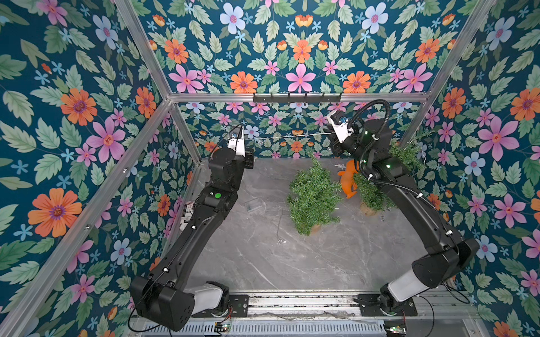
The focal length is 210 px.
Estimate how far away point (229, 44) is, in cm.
78.8
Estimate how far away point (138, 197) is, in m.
0.79
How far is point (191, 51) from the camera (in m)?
0.81
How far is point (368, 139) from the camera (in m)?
0.53
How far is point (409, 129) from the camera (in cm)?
107.6
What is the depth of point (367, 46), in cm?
79.7
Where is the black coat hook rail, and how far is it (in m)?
(255, 100), 0.936 m
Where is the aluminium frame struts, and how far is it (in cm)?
(173, 100), 94.6 cm
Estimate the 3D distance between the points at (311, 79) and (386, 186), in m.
0.61
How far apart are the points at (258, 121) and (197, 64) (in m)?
0.36
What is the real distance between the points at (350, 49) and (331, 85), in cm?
15.2
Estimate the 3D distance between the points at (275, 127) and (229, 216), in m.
0.52
